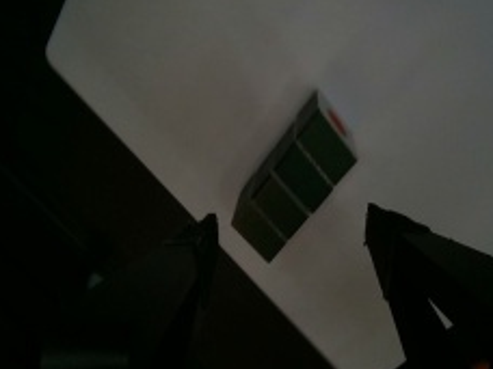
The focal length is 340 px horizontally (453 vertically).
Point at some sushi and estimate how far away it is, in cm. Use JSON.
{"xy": [292, 180], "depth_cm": 22.5}
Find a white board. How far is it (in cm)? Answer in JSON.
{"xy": [403, 42], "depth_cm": 21.7}
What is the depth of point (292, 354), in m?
0.311
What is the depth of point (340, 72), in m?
0.227
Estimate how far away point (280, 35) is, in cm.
22.3
